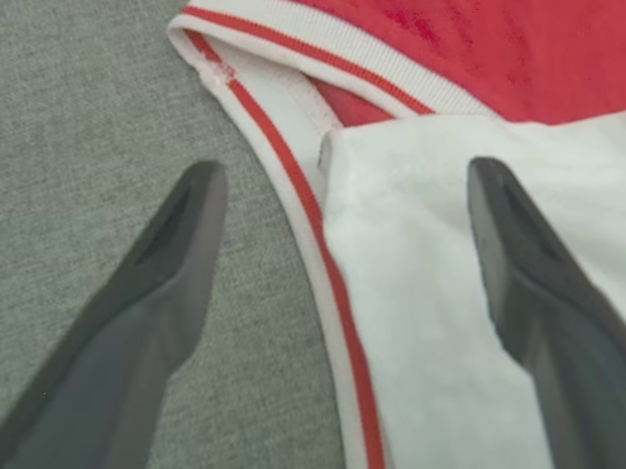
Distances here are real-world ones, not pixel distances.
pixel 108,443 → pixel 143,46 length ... 118 millimetres.
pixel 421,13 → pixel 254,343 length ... 94 millimetres.
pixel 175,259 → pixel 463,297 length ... 72 millimetres.
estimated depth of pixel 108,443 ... 71 millimetres.
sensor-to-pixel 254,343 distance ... 140 millimetres.
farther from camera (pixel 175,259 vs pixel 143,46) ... Pixel 143,46.
